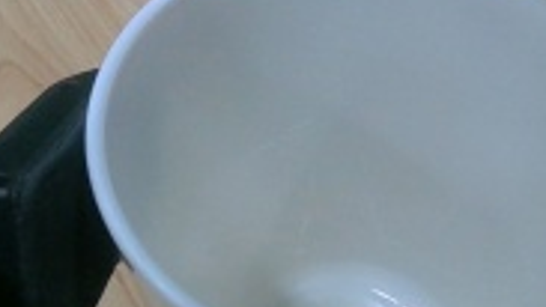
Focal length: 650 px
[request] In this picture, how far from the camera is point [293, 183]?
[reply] I'd estimate 124 mm.
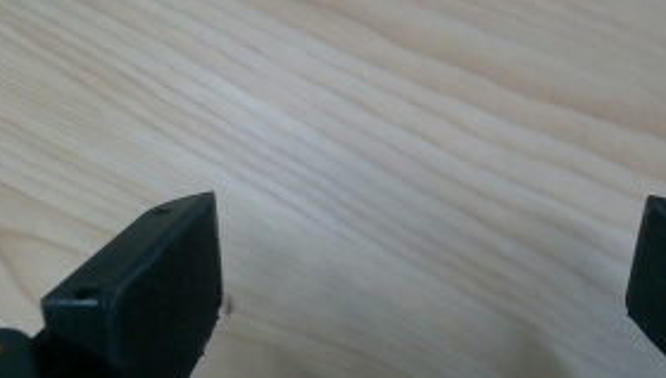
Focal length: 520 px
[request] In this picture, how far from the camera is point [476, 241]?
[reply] I'd estimate 129 mm.
